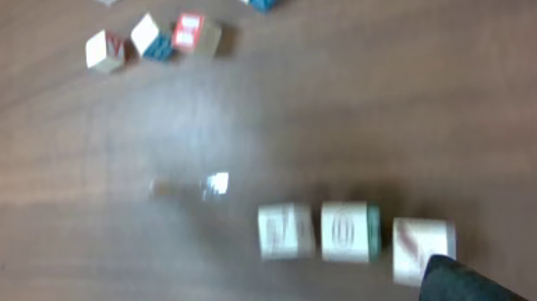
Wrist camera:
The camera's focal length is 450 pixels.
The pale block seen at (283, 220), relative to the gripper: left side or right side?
Right
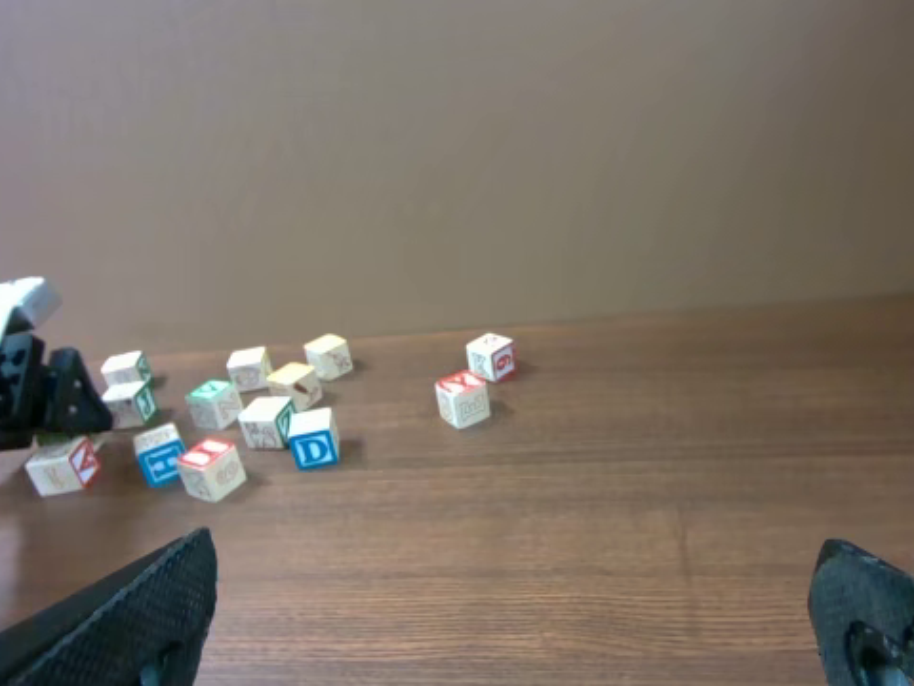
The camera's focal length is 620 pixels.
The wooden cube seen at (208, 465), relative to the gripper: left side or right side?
Left
